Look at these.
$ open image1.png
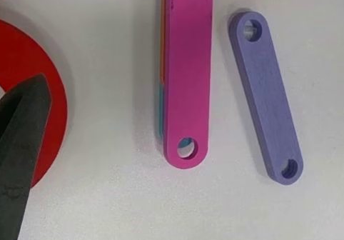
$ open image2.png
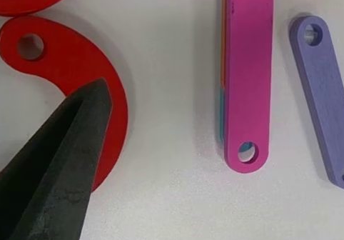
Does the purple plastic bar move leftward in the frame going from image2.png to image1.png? yes
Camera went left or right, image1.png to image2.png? left
